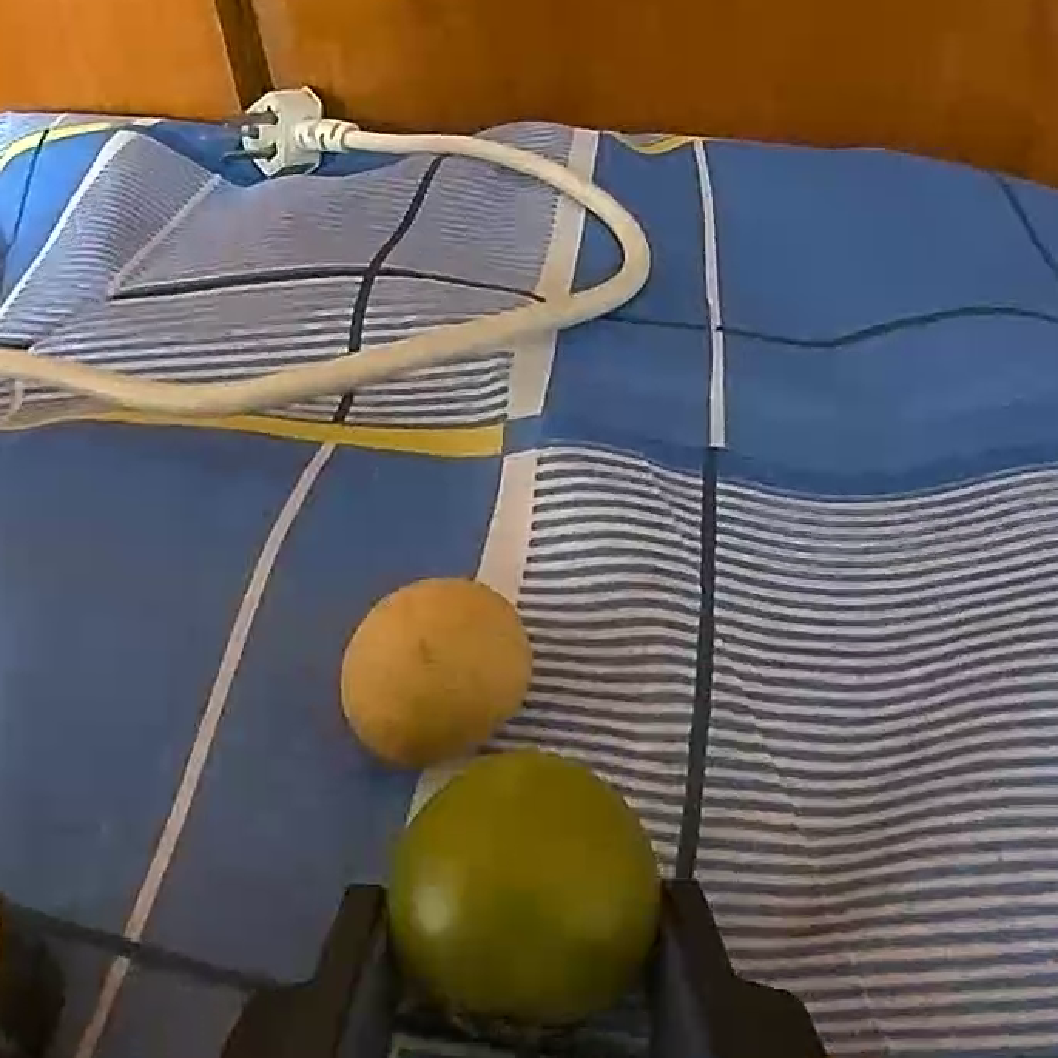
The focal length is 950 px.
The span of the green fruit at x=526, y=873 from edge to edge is 3.1 centimetres.
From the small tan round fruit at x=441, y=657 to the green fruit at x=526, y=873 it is 4.0 centimetres.
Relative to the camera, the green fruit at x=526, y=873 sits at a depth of 10.1 centimetres.
